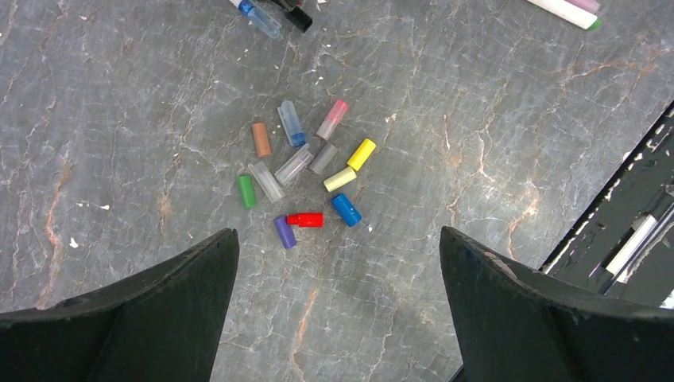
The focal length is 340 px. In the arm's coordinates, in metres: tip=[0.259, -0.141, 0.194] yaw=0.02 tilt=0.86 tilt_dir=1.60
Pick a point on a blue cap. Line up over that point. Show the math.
Blue cap: at (345, 208)
Spot straight below the gripper: (342, 207)
Offset right in the picture ≈ 0.003 m
Offset up in the picture ≈ -0.002 m
Picture right, in the arm's axes = (cos(yaw), sin(yaw)) = (cos(0.02), sin(0.02)) = (1.000, 0.020)
Picture up, in the arm's axes = (-sin(yaw), cos(yaw)) = (-0.020, 1.000)
Move = offset right × picture right + offset up × picture up = 0.003 × (1.000, 0.020) + (-0.002) × (-0.020, 1.000) = (0.003, -0.002) m
Goal = tip + move = (0.259, -0.141) + (0.003, -0.002) = (0.262, -0.143) m
Distance to move = √(0.003² + (-0.002)²) = 0.004 m
Already lined up (within 0.02 m)? 0.004 < 0.02, so yes
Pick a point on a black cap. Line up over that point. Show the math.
Black cap: at (298, 17)
Spot straight below the gripper: (342, 207)
Offset right in the picture ≈ -0.039 m
Offset up in the picture ≈ 0.174 m
Picture right, in the arm's axes = (cos(yaw), sin(yaw)) = (cos(0.02), sin(0.02)) = (1.000, 0.020)
Picture up, in the arm's axes = (-sin(yaw), cos(yaw)) = (-0.020, 1.000)
Move = offset right × picture right + offset up × picture up = -0.039 × (1.000, 0.020) + 0.174 × (-0.020, 1.000) = (-0.042, 0.173) m
Goal = tip + move = (0.259, -0.141) + (-0.042, 0.173) = (0.217, 0.032) m
Distance to move = √((-0.042)² + 0.173²) = 0.178 m
Already lined up (within 0.02 m)? 0.178 ≥ 0.02, so no
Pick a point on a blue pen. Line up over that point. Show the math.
Blue pen: at (261, 19)
Spot straight below the gripper: (342, 207)
Offset right in the picture ≈ -0.074 m
Offset up in the picture ≈ 0.177 m
Picture right, in the arm's axes = (cos(yaw), sin(yaw)) = (cos(0.02), sin(0.02)) = (1.000, 0.020)
Picture up, in the arm's axes = (-sin(yaw), cos(yaw)) = (-0.020, 1.000)
Move = offset right × picture right + offset up × picture up = -0.074 × (1.000, 0.020) + 0.177 × (-0.020, 1.000) = (-0.078, 0.176) m
Goal = tip + move = (0.259, -0.141) + (-0.078, 0.176) = (0.181, 0.035) m
Distance to move = √((-0.078)² + 0.176²) = 0.193 m
Already lined up (within 0.02 m)? 0.193 ≥ 0.02, so no
